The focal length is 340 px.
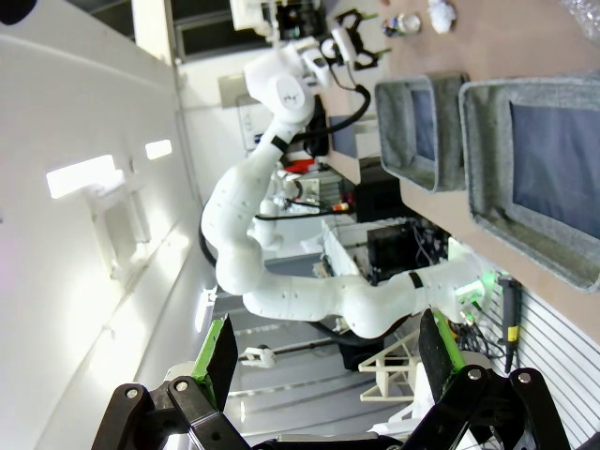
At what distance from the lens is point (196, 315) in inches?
185.94

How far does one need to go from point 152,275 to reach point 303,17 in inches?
172.30

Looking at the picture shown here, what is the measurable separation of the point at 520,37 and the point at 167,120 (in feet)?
17.852

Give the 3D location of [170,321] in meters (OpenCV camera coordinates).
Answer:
(-1.465, 1.006, 3.669)

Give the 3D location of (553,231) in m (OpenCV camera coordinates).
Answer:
(0.359, -0.003, 0.391)

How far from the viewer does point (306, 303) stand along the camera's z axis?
0.804m

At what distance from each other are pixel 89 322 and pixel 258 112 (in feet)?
17.041

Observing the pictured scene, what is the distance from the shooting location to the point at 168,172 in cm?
469.5

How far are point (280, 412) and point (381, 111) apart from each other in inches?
134.92

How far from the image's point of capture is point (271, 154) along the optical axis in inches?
28.83

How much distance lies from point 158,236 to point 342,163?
2.690 metres

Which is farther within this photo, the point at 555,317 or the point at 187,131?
the point at 187,131

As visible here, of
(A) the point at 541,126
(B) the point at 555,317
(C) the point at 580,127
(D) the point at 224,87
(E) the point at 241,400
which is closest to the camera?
(C) the point at 580,127

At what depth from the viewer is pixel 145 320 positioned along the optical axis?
3.028 m

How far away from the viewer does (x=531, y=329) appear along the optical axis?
2.130 feet

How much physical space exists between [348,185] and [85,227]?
193.8 cm

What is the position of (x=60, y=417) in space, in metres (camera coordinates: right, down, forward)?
(-1.375, 1.066, 1.433)

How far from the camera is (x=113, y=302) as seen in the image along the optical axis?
2.496 metres

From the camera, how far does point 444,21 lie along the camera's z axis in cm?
49.3

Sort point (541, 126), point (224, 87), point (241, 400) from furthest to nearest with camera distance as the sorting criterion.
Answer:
point (224, 87) > point (241, 400) > point (541, 126)

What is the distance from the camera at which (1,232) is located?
1.307 metres

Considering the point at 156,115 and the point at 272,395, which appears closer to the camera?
the point at 272,395
